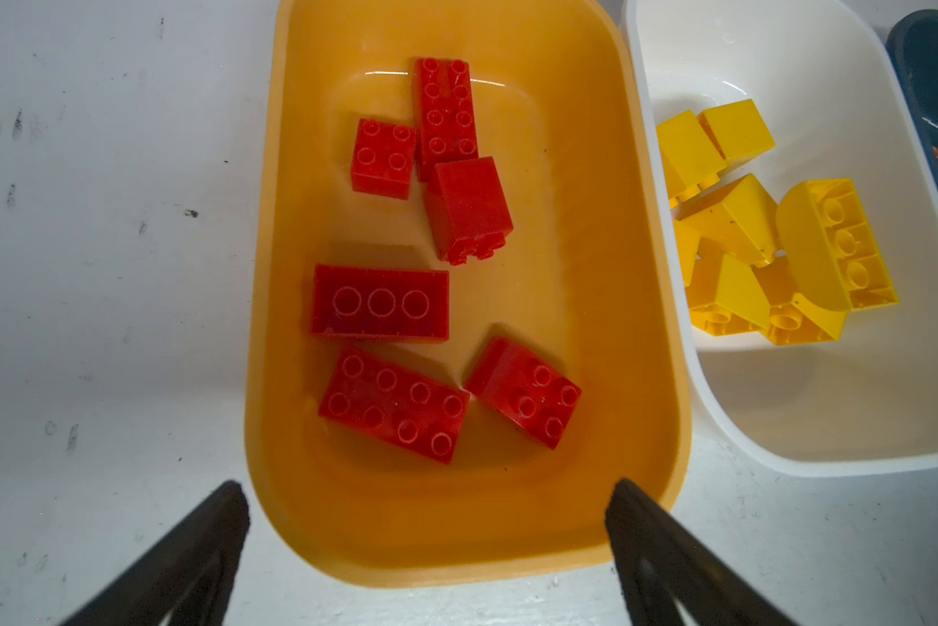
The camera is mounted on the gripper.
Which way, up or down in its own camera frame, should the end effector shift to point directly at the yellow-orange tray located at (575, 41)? up
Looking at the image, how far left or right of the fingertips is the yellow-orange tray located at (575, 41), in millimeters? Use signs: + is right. 79
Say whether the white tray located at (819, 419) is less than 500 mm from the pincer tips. yes
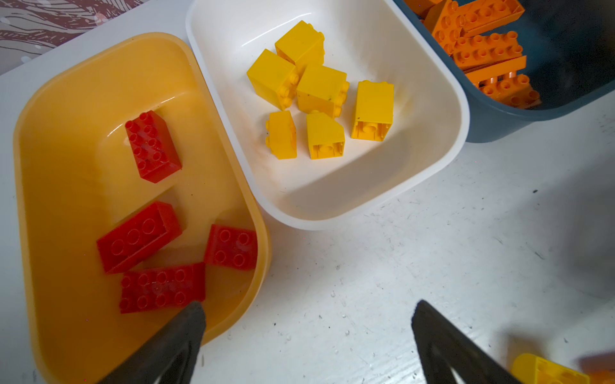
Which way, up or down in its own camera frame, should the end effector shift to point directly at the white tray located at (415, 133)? up
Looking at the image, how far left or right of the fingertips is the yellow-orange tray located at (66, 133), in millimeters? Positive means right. -237
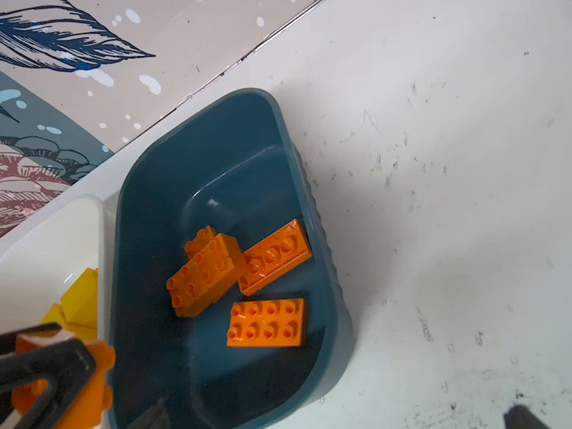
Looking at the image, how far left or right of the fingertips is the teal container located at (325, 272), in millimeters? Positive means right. -7
